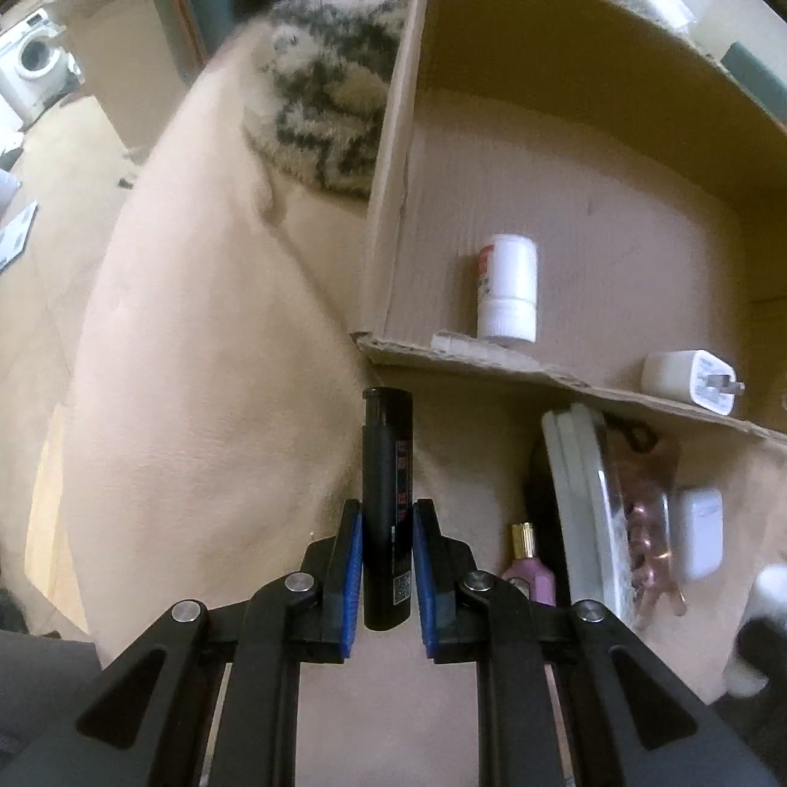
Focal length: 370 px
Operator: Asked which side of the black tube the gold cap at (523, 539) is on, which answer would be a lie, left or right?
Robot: left
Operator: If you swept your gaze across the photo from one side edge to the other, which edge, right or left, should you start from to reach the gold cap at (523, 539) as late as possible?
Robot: left
